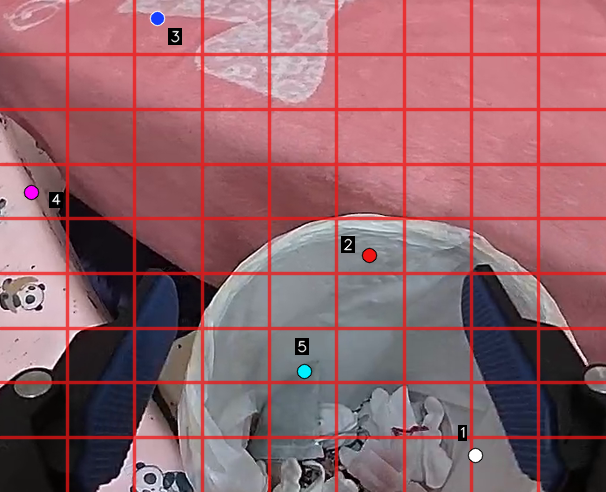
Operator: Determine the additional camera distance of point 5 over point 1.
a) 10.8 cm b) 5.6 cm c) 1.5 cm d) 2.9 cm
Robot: a) 10.8 cm
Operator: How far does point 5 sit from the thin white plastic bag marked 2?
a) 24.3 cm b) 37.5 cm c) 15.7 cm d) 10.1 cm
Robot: c) 15.7 cm
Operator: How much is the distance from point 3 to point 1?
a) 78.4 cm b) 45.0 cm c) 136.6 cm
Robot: b) 45.0 cm
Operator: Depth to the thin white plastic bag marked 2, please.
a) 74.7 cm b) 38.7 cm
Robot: b) 38.7 cm
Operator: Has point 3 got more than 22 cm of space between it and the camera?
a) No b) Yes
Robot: b) Yes
